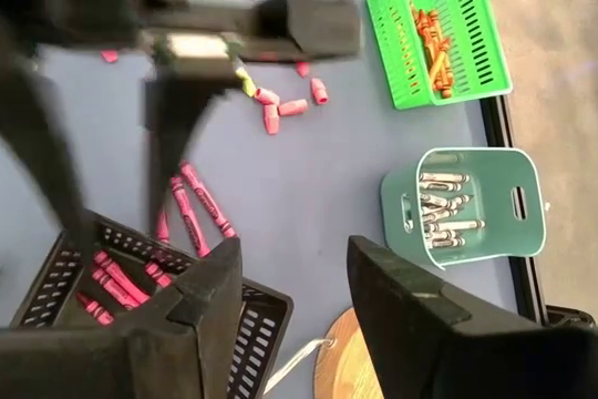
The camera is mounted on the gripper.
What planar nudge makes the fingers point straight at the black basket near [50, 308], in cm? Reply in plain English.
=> Jog 14.3 cm left and 8.9 cm down.
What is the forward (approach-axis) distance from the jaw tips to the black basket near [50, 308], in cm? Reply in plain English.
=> 9.2 cm along the approach axis.
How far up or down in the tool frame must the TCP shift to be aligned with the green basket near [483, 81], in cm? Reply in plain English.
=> The gripper should go 3.9 cm up.
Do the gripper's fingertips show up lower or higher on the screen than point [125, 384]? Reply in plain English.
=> The gripper's fingertips are higher in the camera image.
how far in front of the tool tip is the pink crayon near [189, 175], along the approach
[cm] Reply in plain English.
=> 17.5 cm forward.
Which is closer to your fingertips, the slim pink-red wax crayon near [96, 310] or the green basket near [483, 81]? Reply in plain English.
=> Closer one's the slim pink-red wax crayon.
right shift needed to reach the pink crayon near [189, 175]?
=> No.
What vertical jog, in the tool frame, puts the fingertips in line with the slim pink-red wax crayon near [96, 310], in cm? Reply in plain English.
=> Move the gripper 10.6 cm down.
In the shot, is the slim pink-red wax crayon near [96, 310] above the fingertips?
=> No.
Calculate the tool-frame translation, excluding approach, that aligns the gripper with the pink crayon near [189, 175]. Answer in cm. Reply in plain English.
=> Go 6.5 cm left and 2.7 cm down.
